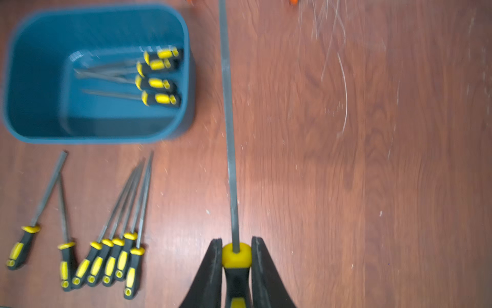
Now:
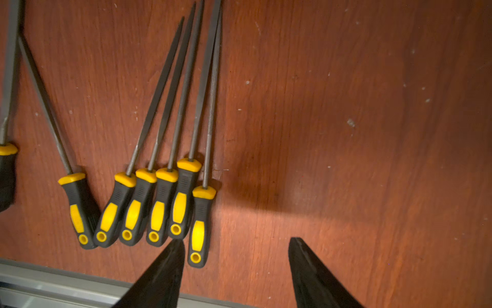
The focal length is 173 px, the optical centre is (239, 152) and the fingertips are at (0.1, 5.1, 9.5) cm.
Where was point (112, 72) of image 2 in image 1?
[100, 189]
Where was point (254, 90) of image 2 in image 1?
[165, 197]
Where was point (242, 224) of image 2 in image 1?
[159, 271]
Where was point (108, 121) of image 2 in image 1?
[93, 212]
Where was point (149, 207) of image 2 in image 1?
[107, 261]
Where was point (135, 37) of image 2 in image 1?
[113, 174]
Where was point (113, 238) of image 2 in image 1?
[83, 282]
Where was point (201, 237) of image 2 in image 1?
[132, 278]
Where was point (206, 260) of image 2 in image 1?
[135, 294]
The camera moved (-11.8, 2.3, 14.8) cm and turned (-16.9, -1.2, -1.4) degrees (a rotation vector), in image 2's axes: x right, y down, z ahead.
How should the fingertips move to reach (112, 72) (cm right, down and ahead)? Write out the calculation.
Same point in image 1: (100, 189)
Lens distortion: small, but non-square pixels can throw off triangulation
Depth by eye ≈ 12.9 cm
Right of the camera ≈ -9.5 cm
Down from the camera ≈ -5.5 cm
Offset = (right, down, depth) - fingertips = (-9.5, -5.5, 12.9) - (0.1, 5.1, 9.5) = (-9.6, -10.6, 3.4) cm
Is that point where the fingertips would close? no
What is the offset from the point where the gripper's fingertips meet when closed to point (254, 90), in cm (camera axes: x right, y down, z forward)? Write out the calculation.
Same point in image 1: (165, 197)
Lens distortion: small
Without the rotation = (165, 197) rotated by (16.9, 1.2, 1.4) degrees = (171, 143)
Shift in x = 171 - 254 = -83 px
Pixels from centre = 171 - 239 = -68 px
Depth = (focal length * move right - pixels from centre * move ahead) / shift = (173 * (-11.8) - (-68) * 14.8) / (-83) = (-2041.4 - (-1006.4)) / (-83) = -1035 / (-83) = 12.5 cm
Right of the camera ≈ 1.1 cm
Down from the camera ≈ -4.1 cm
Offset = (right, down, depth) - fingertips = (1.1, -4.1, 12.5) - (0.1, 5.1, 9.5) = (1.0, -9.2, 3.0) cm
Is that point where the fingertips would close? no
